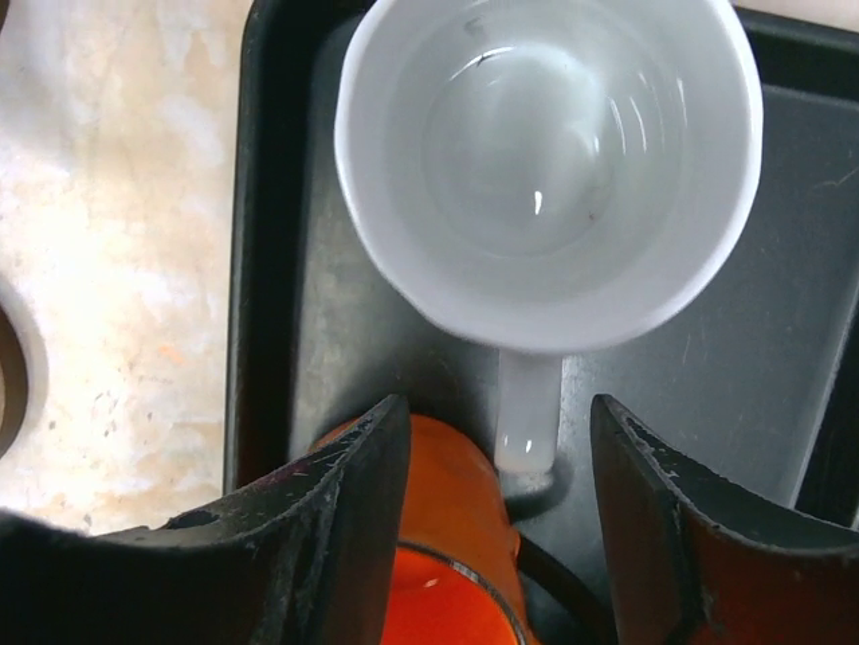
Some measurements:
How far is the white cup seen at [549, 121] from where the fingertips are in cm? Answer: Distance is 10.2 cm.
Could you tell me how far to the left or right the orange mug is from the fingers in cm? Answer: 1.1 cm to the left or so.
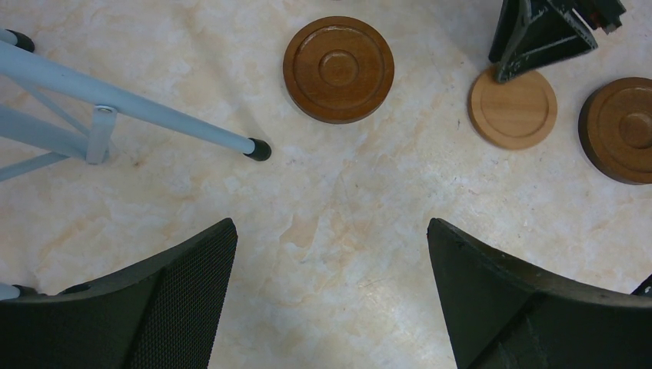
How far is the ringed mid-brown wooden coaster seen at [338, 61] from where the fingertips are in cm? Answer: Distance is 23.2 cm.
